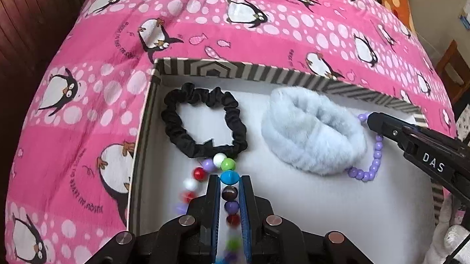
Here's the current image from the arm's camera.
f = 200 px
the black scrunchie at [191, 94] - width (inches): 2
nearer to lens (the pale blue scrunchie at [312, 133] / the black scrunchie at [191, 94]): pale blue scrunchie
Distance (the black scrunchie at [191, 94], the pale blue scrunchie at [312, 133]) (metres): 0.10
